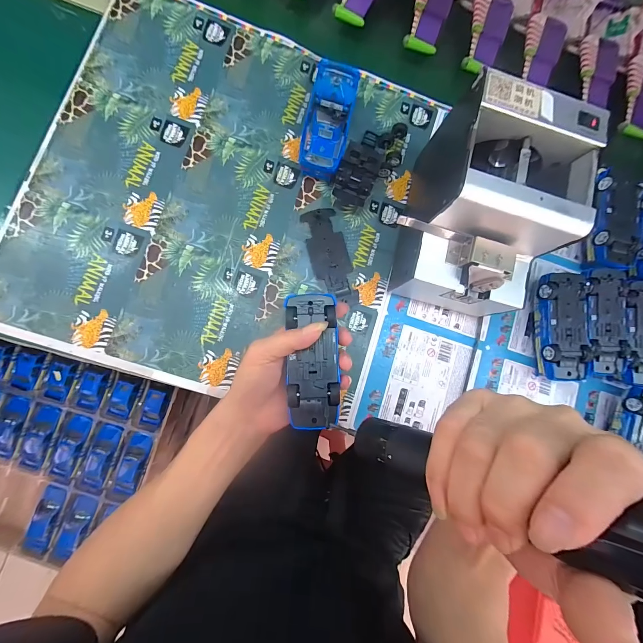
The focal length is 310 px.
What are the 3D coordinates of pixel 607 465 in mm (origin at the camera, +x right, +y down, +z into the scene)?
(108, 55, 116)

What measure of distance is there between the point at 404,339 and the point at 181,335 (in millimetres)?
264

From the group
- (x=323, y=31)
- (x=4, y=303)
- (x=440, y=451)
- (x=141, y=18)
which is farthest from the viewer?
(x=323, y=31)

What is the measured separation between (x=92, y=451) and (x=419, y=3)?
0.95 metres

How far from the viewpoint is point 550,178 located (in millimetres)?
313

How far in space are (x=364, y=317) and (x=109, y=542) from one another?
0.34m

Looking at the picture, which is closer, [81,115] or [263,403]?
[263,403]

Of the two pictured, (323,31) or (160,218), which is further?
(323,31)

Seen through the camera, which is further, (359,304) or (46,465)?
(46,465)

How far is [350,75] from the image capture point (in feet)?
1.22

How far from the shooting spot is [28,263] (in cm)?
33.0

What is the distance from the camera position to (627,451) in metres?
0.12

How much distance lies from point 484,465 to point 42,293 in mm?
434

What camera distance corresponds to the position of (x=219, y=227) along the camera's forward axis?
0.36 metres

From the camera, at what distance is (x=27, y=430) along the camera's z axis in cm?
63.9

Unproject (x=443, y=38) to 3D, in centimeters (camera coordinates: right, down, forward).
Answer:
(17.5, -40.8, 44.0)

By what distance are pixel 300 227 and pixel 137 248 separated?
189 mm

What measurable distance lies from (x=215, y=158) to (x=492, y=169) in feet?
1.03

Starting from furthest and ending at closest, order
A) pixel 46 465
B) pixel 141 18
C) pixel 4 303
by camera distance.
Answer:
pixel 46 465 → pixel 141 18 → pixel 4 303

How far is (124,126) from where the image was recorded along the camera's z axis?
1.175ft

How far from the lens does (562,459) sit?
0.407 ft

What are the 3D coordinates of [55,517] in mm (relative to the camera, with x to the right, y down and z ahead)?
(-545, 401, 625)

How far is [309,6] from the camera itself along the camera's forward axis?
42.6 centimetres
